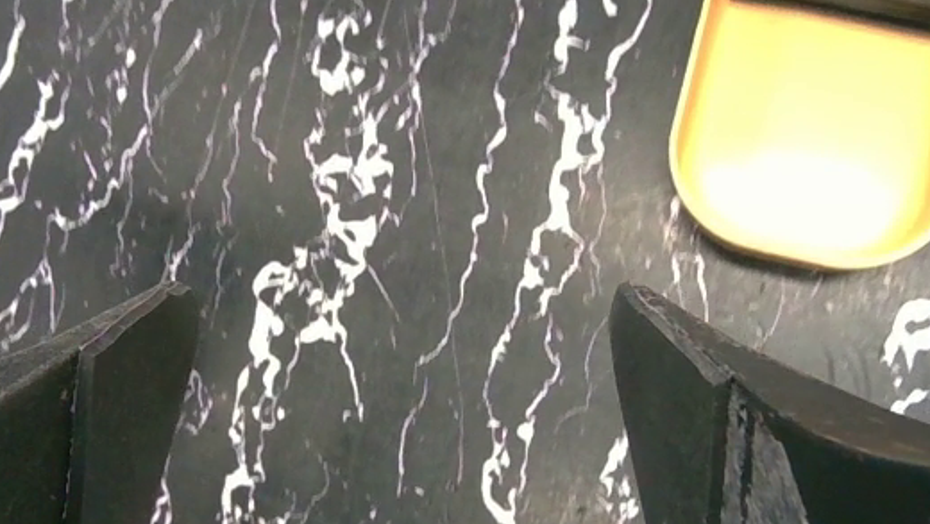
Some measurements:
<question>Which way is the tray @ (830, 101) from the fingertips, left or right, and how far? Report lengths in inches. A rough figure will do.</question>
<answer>right by 7 inches</answer>
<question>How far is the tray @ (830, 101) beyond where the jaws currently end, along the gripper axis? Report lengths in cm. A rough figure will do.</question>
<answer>roughly 16 centimeters</answer>
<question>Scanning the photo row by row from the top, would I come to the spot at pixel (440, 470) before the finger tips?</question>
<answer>no</answer>
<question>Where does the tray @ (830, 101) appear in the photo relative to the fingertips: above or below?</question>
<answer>above</answer>
